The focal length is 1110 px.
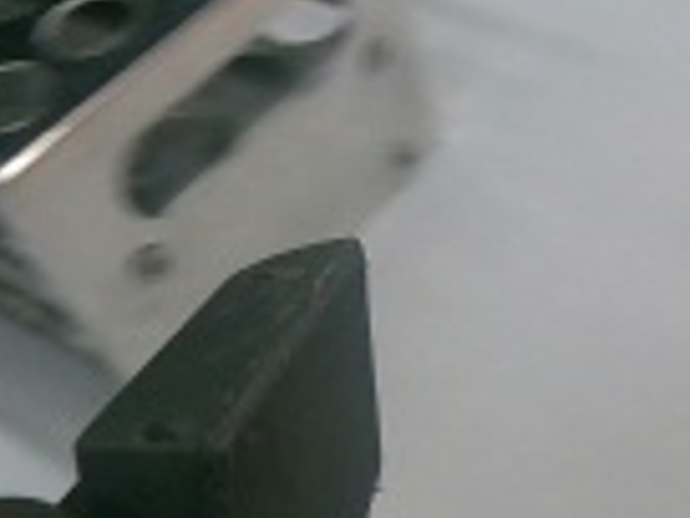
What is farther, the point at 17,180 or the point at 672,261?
the point at 672,261

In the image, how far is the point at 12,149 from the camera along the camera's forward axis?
205 mm

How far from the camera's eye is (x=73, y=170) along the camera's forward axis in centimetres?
21.0

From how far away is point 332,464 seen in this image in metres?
0.092

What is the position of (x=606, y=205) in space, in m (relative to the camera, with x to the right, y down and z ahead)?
(0.062, -0.013, 0.262)

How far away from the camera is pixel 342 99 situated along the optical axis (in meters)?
0.257

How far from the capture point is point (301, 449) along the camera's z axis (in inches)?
3.38

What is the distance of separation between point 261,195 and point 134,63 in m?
0.044

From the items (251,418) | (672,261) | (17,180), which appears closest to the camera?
(251,418)

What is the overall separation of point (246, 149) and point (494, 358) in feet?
0.221

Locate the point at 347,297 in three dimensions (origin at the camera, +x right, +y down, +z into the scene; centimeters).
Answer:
(0.1, 0.3, 9.8)

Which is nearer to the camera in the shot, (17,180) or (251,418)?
(251,418)

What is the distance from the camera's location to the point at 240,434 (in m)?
0.076

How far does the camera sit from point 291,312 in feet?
0.299

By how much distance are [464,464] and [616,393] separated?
3.5 centimetres

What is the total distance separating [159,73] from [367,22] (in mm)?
56

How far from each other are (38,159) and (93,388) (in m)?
0.077

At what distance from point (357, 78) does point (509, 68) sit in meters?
0.064

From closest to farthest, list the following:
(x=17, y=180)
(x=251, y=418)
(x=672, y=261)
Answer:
1. (x=251, y=418)
2. (x=17, y=180)
3. (x=672, y=261)

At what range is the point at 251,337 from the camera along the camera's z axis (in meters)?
0.088

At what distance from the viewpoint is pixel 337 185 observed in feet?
0.872

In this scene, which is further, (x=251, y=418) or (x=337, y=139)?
(x=337, y=139)

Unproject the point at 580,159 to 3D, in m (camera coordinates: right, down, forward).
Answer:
(0.059, -0.025, 0.275)
